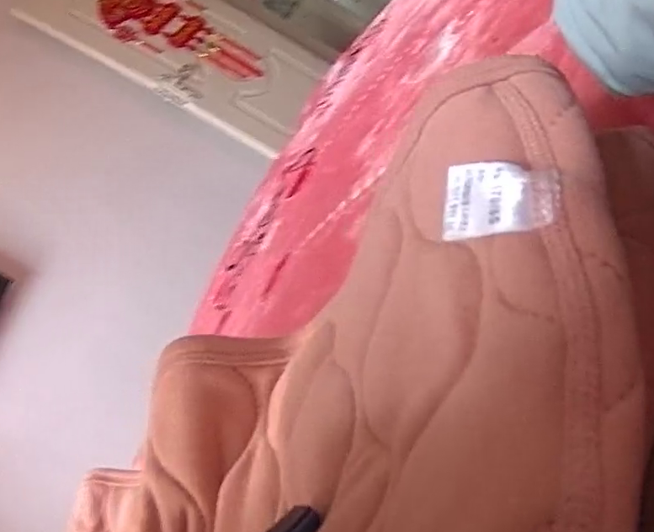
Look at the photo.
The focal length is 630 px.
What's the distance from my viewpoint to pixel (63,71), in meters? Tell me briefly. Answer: Looks like 2.33 meters.
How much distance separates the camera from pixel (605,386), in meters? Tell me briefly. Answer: The camera is 0.09 meters from pixel (605,386).
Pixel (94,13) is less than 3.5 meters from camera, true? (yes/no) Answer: yes
